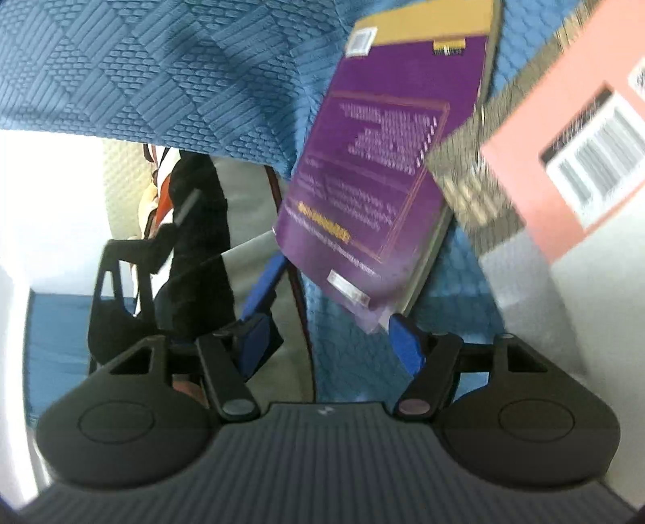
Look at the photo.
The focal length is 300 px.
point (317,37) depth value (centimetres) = 23
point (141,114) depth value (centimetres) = 27
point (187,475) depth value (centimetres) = 3
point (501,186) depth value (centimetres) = 10
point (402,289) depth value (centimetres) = 15
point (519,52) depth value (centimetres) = 9
